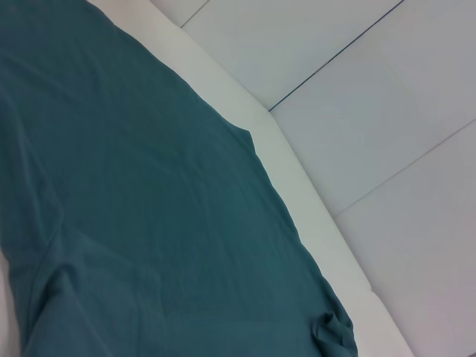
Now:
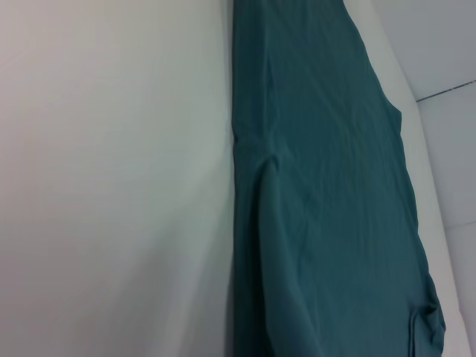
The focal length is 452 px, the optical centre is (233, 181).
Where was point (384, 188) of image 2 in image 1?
[249, 214]
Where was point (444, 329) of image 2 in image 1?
[350, 328]
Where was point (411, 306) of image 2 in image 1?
[310, 319]
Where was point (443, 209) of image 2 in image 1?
[326, 200]
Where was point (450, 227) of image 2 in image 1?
[338, 214]
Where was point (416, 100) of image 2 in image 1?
[269, 110]
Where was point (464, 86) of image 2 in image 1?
[303, 84]
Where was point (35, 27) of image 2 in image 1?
out of view
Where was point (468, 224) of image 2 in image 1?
[352, 206]
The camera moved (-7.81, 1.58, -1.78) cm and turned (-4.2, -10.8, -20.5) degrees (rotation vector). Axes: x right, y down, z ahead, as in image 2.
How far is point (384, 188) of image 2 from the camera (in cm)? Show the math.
Match in image 1: (249, 214)
Lens distortion: small
With the camera's turn undone = (249, 214) rotated by (4.2, 10.8, 20.5) degrees = (327, 201)
Disparity in x = 327 − 384 = -57 px
Pixels from centre = 327 − 233 = 94 px
Depth = (focal length × move right − pixels from centre × move ahead) / disparity = (452 × (-7.81) − 94 × (-1.78)) / (-57) = (-3530.12 − (-167.32)) / (-57) = -3362.8 / (-57) = 59.0 cm
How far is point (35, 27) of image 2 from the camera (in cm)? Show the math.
Match in image 1: out of view, so can't triangulate
Depth by eye ≈ 16.7 cm
